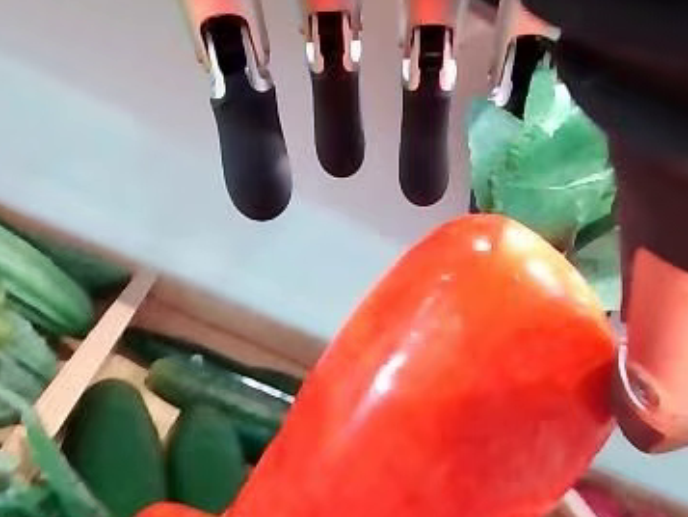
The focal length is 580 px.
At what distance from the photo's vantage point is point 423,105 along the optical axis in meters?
0.163

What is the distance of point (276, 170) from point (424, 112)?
1.81 inches

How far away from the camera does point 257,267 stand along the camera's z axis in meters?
0.545

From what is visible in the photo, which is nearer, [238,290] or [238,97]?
[238,97]

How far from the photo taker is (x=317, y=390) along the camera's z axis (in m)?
0.133

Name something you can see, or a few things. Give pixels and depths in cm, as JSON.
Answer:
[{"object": "carrot", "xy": [399, 456], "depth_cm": 12.3}]

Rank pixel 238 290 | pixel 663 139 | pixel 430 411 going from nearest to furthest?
1. pixel 663 139
2. pixel 430 411
3. pixel 238 290

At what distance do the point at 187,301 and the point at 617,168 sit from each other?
0.436 meters

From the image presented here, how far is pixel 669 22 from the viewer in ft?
0.186

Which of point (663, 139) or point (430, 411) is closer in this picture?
point (663, 139)

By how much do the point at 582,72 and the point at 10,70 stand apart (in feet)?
1.774

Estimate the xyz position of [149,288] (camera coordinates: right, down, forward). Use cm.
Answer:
(-14.6, 2.2, 45.4)

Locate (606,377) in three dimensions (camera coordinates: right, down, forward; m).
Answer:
(0.054, 0.024, 0.117)

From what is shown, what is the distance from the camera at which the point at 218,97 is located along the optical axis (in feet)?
0.463

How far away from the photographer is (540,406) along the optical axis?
0.118m

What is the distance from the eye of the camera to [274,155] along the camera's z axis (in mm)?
159

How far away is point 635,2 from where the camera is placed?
0.190 ft
